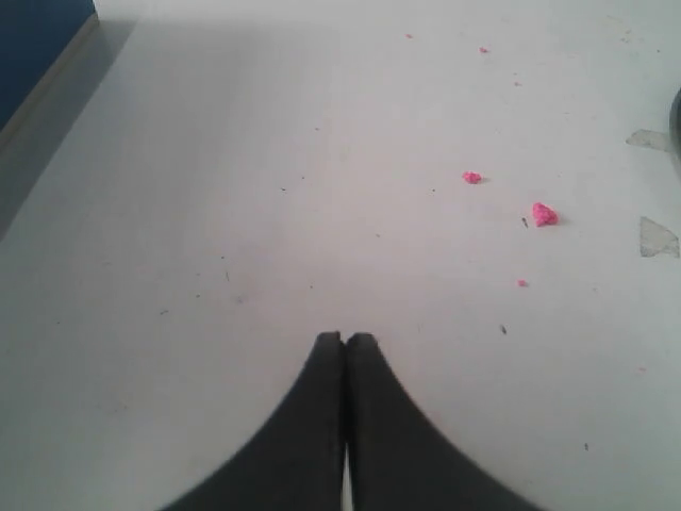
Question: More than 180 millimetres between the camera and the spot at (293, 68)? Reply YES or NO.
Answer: YES

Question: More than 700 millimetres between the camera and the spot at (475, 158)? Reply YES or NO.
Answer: NO

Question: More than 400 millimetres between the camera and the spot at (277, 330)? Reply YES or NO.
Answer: NO

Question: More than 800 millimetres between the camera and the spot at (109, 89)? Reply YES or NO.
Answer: NO

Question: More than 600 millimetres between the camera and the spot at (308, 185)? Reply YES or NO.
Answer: NO

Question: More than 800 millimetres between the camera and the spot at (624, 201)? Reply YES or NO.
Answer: NO

